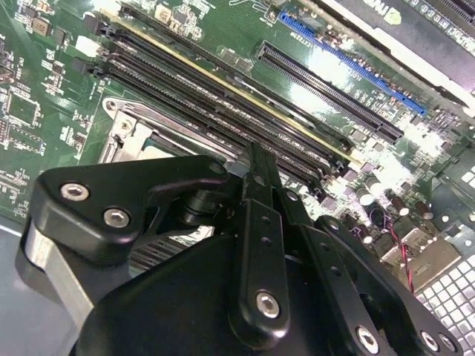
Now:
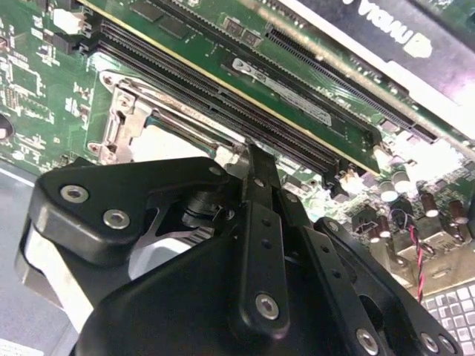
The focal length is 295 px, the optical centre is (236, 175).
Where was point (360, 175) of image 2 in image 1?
[342, 175]
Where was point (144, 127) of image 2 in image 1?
[142, 149]
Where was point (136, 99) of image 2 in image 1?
[138, 121]
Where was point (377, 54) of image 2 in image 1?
[367, 23]
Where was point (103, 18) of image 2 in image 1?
[117, 48]
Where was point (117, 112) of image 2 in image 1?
[116, 136]
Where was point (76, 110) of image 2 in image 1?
[71, 138]
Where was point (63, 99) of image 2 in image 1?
[59, 128]
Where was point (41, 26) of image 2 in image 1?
[52, 58]
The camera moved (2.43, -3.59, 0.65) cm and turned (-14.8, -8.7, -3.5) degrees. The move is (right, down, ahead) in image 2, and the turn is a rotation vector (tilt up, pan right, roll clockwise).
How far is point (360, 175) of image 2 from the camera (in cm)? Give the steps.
In image 1: (342, 175)
Lens distortion: small
With the camera's turn undone = (342, 175) rotated by (14.8, 8.7, 3.5) degrees = (403, 103)
Parallax in y = 103 - 175 = -72 px
Pixels from centre = 103 - 175 = -72 px
Depth = (focal length * move down - pixels from centre * move ahead) / parallax = (295 * (-3.59) - (-72) * 0.65) / (-72) = (-1059.05 - (-46.8)) / (-72) = -1012.25 / (-72) = 14.1 cm
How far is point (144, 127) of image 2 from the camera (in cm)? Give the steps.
In image 1: (142, 149)
Lens distortion: small
With the camera's turn undone = (142, 149) rotated by (14.8, 8.7, 3.5) degrees = (190, 66)
Parallax in y = 66 - 127 = -61 px
Pixels from centre = 66 - 175 = -109 px
Depth = (focal length * move down - pixels from centre * move ahead) / parallax = (295 * (-3.59) - (-109) * 0.65) / (-61) = (-1059.05 - (-70.85)) / (-61) = -988.2 / (-61) = 16.2 cm
